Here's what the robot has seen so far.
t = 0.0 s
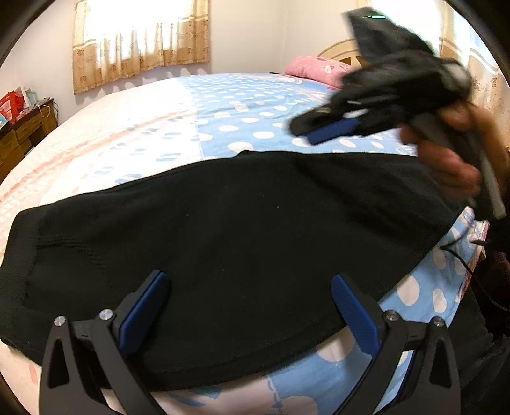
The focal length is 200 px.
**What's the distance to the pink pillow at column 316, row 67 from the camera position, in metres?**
0.954 m

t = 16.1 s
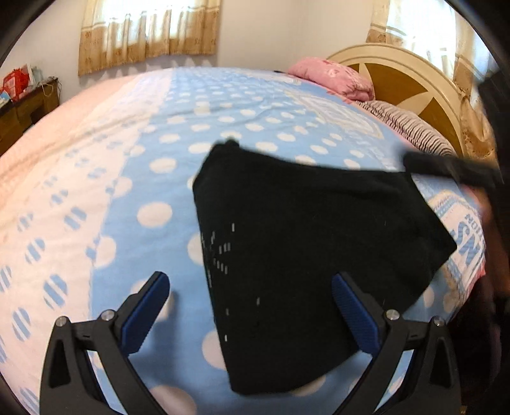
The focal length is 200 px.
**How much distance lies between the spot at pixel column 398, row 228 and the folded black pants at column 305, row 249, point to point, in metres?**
0.116 m

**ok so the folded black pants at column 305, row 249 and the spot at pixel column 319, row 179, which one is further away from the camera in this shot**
the spot at pixel column 319, row 179

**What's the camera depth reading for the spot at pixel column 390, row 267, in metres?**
0.125 m

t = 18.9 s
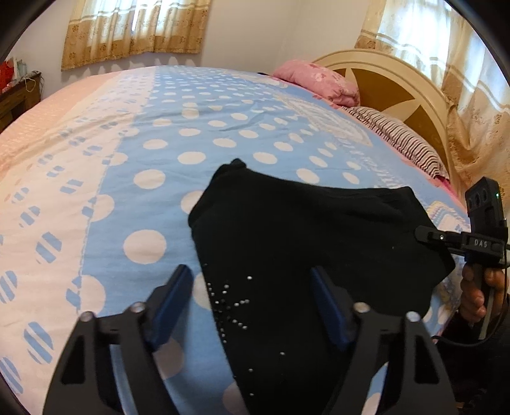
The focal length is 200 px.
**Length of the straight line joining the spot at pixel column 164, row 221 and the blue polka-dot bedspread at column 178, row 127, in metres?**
0.178 m

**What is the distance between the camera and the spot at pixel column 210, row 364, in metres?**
0.085 m

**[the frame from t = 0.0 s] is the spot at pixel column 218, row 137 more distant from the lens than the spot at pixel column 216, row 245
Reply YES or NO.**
YES

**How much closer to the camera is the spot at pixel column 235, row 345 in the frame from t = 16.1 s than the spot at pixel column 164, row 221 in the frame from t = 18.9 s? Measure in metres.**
0.050 m

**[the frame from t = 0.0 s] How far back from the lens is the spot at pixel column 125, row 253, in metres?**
0.106 m

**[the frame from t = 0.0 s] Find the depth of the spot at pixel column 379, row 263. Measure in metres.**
0.115 m

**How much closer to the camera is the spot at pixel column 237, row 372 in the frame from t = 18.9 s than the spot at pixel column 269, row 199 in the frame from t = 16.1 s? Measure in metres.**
0.060 m

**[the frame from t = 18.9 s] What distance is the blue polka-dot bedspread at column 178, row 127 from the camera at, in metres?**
0.249 m

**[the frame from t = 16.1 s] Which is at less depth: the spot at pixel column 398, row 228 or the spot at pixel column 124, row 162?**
the spot at pixel column 398, row 228

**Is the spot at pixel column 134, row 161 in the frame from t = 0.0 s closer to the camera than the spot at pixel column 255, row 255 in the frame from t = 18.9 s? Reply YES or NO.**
NO

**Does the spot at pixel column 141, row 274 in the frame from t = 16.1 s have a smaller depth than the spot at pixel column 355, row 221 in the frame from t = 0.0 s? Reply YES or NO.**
YES

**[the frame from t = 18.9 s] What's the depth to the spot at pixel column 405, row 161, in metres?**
0.492 m

